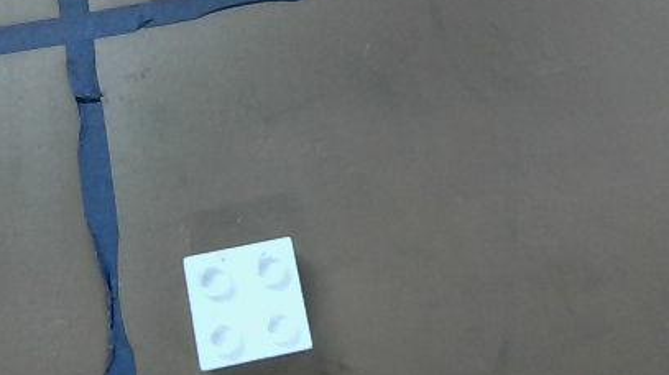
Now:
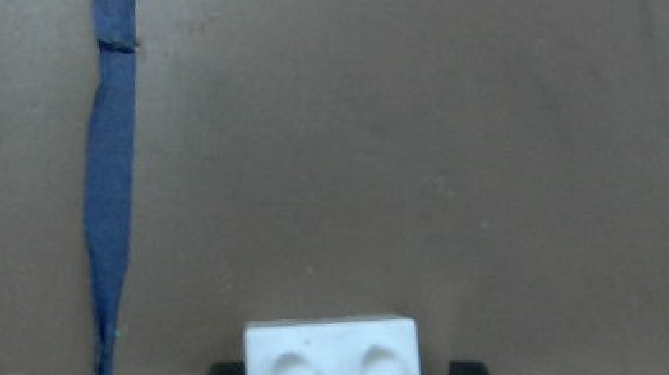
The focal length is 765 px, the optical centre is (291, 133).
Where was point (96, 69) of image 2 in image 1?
[77, 116]
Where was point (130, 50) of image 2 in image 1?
[97, 99]
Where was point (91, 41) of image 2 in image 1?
[71, 99]
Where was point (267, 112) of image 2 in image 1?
[194, 123]
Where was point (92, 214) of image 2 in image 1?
[90, 210]
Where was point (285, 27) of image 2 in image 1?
[197, 66]
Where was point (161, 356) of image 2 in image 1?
[150, 293]
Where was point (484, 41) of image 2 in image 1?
[331, 51]
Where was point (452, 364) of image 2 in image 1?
[342, 262]
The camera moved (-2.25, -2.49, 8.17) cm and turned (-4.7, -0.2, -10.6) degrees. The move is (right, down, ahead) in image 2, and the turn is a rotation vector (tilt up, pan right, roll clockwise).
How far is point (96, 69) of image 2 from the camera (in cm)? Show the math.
In image 1: (77, 116)
Lens distortion: small
With the camera's turn undone = (77, 116) rotated by (4.7, 0.2, 10.6) degrees = (91, 14)
Shift in y = 14 - 69 = -55 px
Pixels from centre = 14 - 133 = -119 px
Depth = (focal length * move down - pixels from centre * move ahead) / shift = (765 * (-2.49) - (-119) * 8.17) / (-55) = (-1904.85 - (-972.23)) / (-55) = -932.62 / (-55) = 17.0 cm
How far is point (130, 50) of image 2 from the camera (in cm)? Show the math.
In image 1: (97, 99)
Lens distortion: small
With the camera's turn undone = (97, 99) rotated by (4.7, 0.2, 10.6) degrees = (114, 1)
Shift in y = 1 - 50 = -49 px
Pixels from centre = 1 - 133 = -132 px
Depth = (focal length * move down - pixels from centre * move ahead) / shift = (765 * (-2.49) - (-132) * 8.17) / (-49) = (-1904.85 - (-1078.44)) / (-49) = -826.41 / (-49) = 16.9 cm
